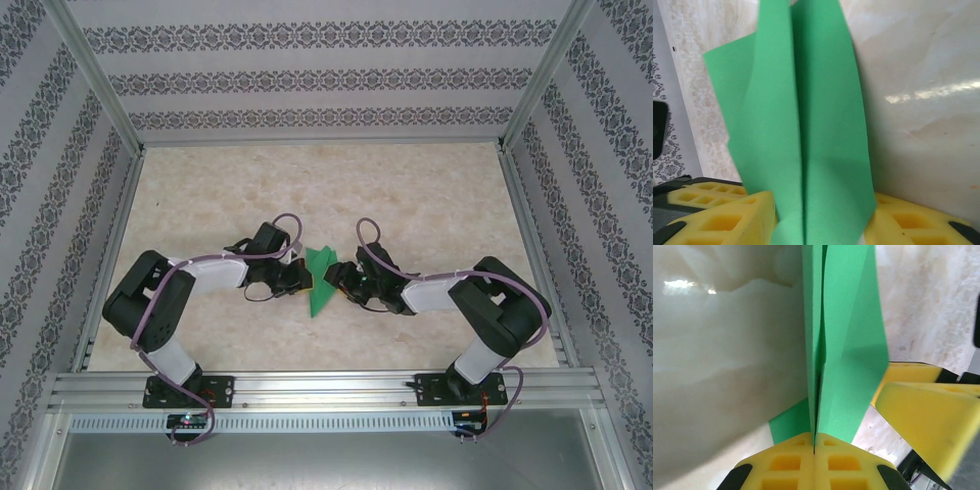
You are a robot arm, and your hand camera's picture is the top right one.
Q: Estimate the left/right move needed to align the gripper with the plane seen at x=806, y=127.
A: Left by 0.5cm.
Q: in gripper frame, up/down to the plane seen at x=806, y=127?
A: Up by 3.1cm.
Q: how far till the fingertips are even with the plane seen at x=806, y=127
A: 1.4cm.
